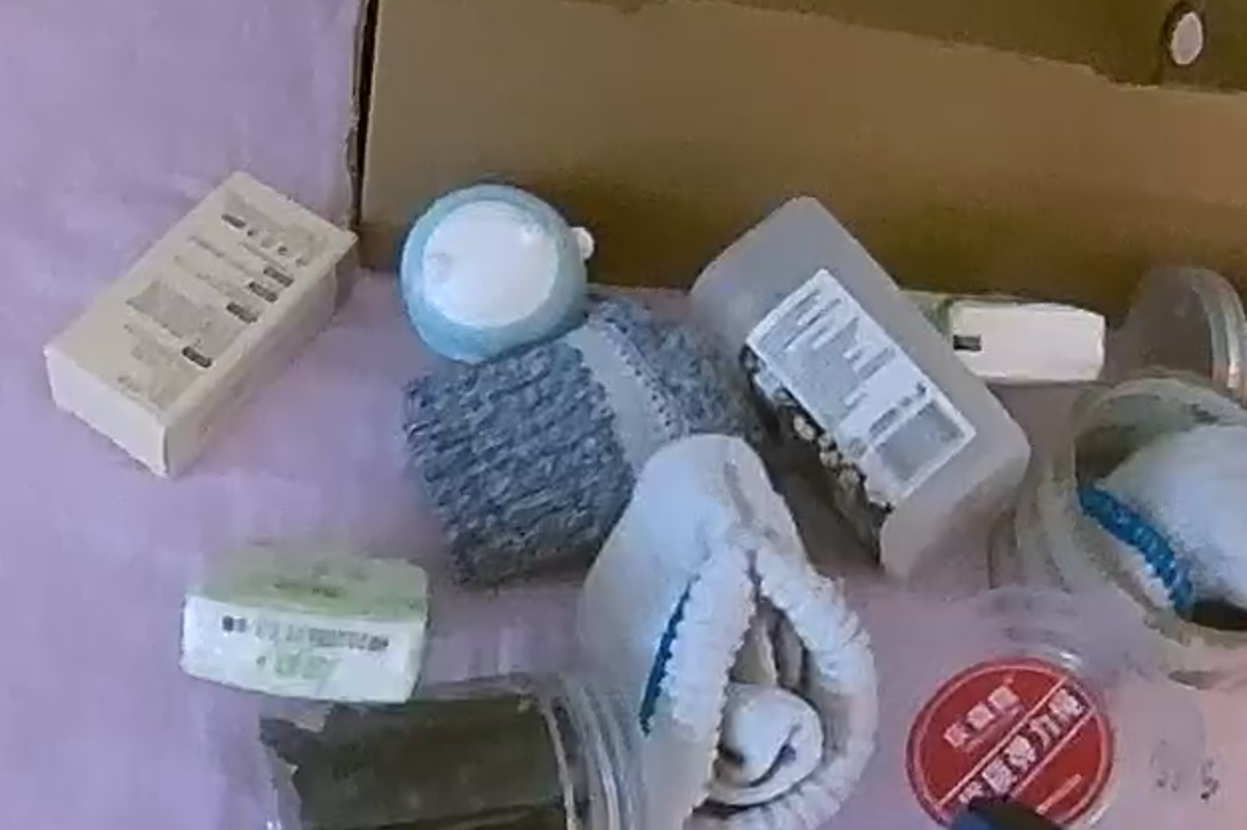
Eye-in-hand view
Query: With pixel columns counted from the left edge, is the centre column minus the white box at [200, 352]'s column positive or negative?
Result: positive
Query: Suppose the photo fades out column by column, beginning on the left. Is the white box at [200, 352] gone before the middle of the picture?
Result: yes
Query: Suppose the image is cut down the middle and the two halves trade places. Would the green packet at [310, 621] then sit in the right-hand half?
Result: yes
